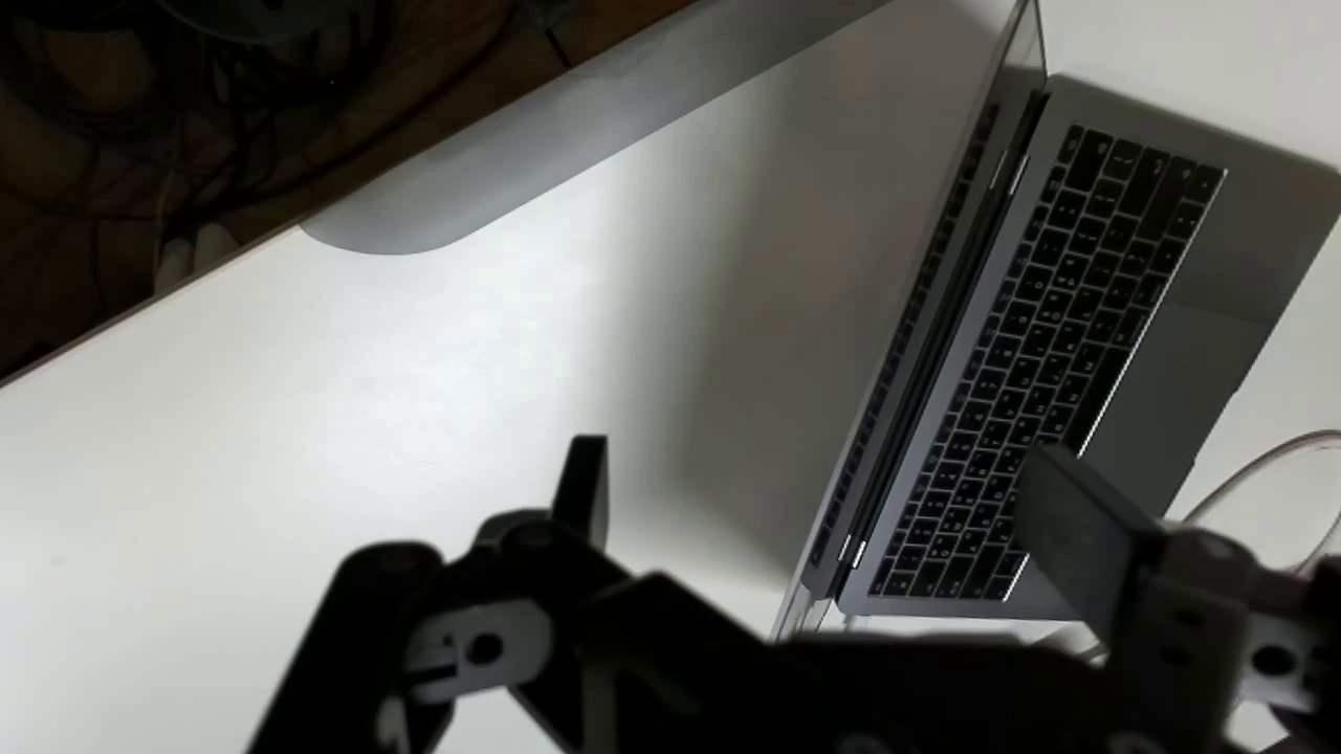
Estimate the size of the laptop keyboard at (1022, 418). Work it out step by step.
Real span ~ 28.0 cm
Opposite edges: (940, 597), (1148, 147)
Span in the image = sqrt((1148 - 940)**2 + (597 - 147)**2) = 496 px
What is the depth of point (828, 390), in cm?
41.1
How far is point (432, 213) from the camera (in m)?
0.328
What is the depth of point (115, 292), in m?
1.053
